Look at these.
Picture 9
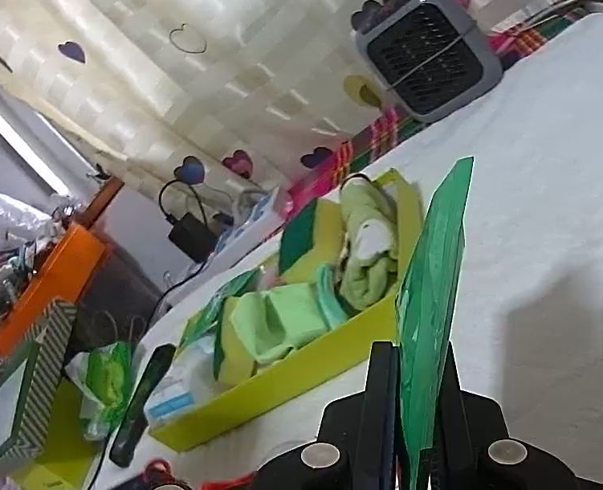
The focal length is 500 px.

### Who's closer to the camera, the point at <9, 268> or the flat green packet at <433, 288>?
the flat green packet at <433, 288>

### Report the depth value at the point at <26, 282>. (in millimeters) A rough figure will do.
about 704 mm

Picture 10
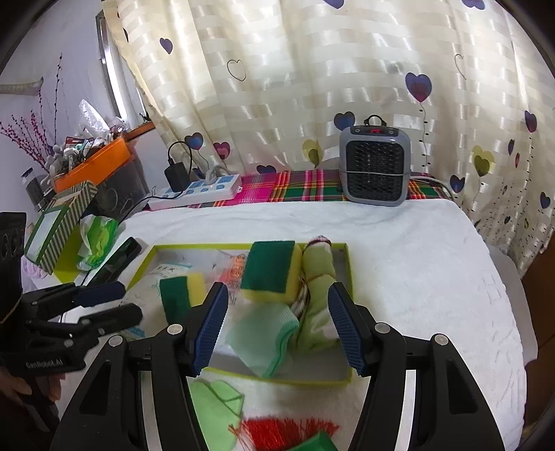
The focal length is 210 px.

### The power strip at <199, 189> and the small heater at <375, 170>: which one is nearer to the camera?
the small heater

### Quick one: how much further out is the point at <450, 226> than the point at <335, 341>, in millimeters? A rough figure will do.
about 101 mm

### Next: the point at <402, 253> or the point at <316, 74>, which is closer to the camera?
the point at <402, 253>

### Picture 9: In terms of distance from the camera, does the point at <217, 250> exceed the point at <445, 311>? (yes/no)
yes

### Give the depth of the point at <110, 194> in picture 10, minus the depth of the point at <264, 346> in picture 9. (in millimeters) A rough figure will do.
152 mm

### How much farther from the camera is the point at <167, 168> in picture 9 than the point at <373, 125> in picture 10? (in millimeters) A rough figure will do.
444 mm

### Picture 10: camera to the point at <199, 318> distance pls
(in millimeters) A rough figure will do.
about 83 mm

